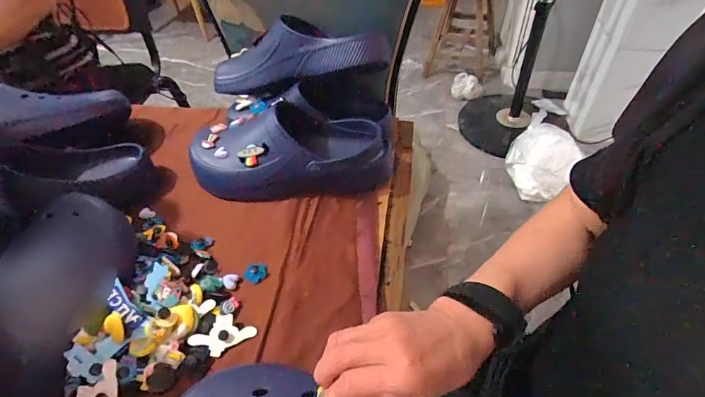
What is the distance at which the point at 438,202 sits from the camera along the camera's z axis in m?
1.395

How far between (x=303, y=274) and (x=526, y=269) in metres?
0.247

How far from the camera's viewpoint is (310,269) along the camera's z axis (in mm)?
478

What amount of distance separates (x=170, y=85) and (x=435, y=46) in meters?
1.224

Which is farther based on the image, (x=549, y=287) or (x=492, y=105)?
(x=492, y=105)

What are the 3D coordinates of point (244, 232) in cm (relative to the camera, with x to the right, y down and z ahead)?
(-14.2, 4.5, 52.8)

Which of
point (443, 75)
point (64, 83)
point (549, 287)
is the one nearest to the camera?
point (549, 287)

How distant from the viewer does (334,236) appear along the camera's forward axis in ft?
1.666

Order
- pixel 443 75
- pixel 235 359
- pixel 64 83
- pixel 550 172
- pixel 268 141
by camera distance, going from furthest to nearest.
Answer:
1. pixel 443 75
2. pixel 550 172
3. pixel 64 83
4. pixel 268 141
5. pixel 235 359

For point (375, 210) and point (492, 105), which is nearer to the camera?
point (375, 210)

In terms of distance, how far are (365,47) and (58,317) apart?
18.71 inches

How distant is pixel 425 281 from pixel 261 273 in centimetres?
79.5

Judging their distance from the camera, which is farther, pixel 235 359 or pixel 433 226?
pixel 433 226

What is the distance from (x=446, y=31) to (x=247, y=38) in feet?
4.803

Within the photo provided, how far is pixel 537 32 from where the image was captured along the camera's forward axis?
6.080 feet

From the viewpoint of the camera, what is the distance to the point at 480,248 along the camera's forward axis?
124.1cm

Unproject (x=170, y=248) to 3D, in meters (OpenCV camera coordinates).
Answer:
(-0.225, 0.061, 0.497)

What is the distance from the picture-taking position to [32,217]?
1.430 ft

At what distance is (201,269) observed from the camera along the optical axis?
47.2 centimetres

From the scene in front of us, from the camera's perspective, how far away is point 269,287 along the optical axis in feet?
1.526

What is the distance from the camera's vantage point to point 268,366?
35.7 cm

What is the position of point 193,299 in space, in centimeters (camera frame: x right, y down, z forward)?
(-17.0, 10.8, 42.9)

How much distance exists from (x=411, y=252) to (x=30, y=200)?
977 millimetres
